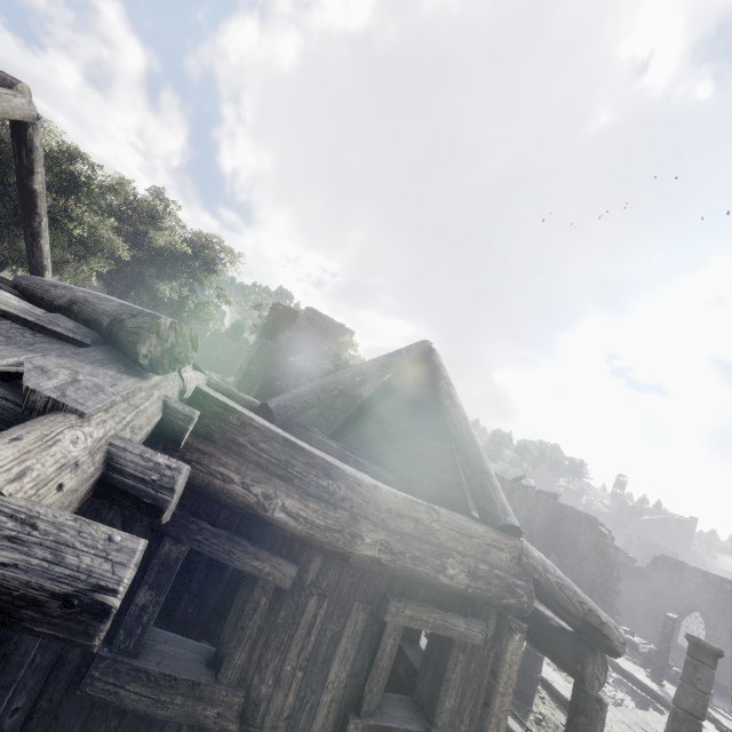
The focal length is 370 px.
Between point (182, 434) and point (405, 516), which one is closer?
point (182, 434)

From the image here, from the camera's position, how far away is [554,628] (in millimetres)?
5695

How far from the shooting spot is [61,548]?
1.12m

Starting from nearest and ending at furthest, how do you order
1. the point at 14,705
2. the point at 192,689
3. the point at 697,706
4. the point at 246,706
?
the point at 14,705 → the point at 192,689 → the point at 246,706 → the point at 697,706

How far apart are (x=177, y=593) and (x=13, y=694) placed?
17.8 feet

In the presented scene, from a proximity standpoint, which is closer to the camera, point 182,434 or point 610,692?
point 182,434

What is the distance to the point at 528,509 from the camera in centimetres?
2825

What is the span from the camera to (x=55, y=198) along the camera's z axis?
38.1ft

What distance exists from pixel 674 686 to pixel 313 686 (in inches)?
1045

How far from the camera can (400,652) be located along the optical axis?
17.6 feet

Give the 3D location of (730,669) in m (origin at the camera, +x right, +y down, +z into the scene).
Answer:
(24.49, 20.42, 24.61)

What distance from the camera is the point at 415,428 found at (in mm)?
7883

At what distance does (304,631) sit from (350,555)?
837 millimetres

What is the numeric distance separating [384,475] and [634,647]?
25.5 metres

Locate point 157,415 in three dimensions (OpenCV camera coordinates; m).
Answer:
(-1.52, 0.36, 2.66)

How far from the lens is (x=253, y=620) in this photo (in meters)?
3.43

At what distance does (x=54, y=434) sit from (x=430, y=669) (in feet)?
15.4

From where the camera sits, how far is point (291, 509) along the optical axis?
140 inches

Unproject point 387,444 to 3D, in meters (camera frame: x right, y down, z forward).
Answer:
(0.50, 1.86, 8.67)

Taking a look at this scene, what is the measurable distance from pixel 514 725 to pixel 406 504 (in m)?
7.34

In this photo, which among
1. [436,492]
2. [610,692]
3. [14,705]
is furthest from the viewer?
[610,692]

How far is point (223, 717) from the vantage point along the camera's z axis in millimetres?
3219

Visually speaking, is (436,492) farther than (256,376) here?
No
